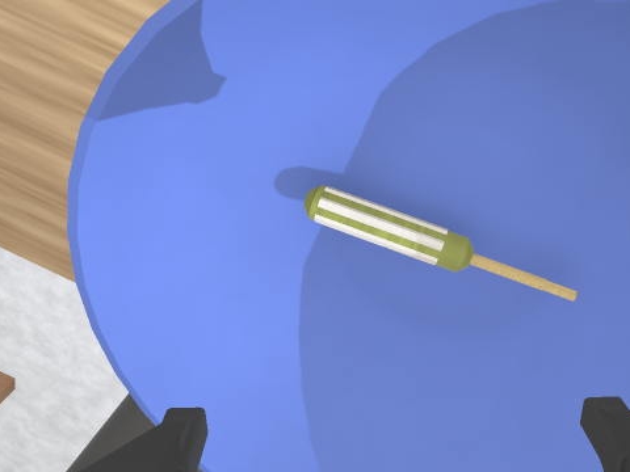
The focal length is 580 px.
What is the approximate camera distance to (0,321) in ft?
5.420

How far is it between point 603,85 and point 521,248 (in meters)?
0.061

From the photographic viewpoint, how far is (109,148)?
0.487ft

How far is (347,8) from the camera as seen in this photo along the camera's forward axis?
0.136 m

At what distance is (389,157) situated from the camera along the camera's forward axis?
18.2 cm

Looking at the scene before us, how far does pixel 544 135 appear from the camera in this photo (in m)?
0.162

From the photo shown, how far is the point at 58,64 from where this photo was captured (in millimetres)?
209

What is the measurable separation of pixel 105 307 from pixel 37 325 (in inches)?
63.12

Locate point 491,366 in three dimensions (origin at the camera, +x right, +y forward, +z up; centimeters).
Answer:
(6.4, 20.7, -4.8)

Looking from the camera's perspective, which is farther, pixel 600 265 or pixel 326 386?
pixel 326 386

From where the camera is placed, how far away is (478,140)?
0.170m

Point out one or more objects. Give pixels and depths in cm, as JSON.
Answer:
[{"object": "screwdriver", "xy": [411, 236], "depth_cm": 17.9}, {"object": "bowl", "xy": [466, 144], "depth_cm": 17.2}]

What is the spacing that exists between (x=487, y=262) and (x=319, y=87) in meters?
0.075

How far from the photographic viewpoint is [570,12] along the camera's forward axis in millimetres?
120

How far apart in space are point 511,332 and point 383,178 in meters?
0.072

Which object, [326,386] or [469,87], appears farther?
[326,386]

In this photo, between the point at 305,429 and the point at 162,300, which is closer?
the point at 162,300

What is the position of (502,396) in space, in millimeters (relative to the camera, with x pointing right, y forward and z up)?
(67, 204, -58)
